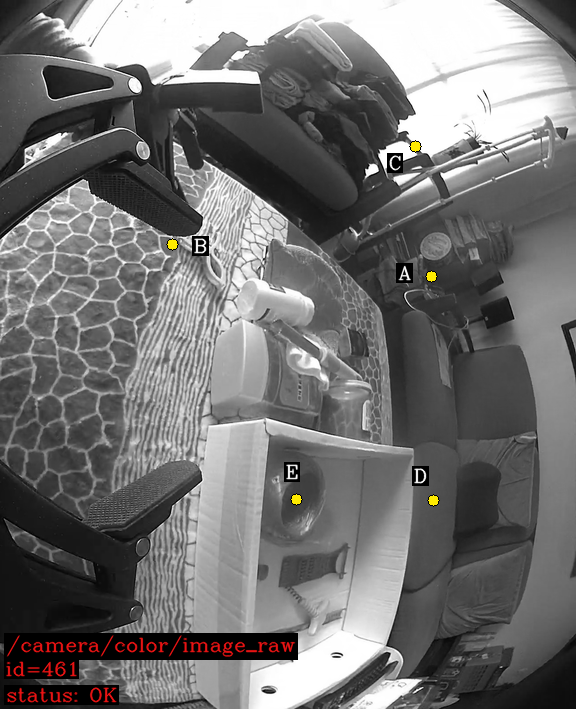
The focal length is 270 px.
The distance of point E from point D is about 89.2 centimeters.
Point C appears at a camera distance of 93.8 centimeters.
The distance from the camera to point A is 157.1 centimeters.
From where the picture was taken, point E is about 24.4 centimeters away.
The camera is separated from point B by 30.1 centimeters.
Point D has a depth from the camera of 79.4 centimeters.
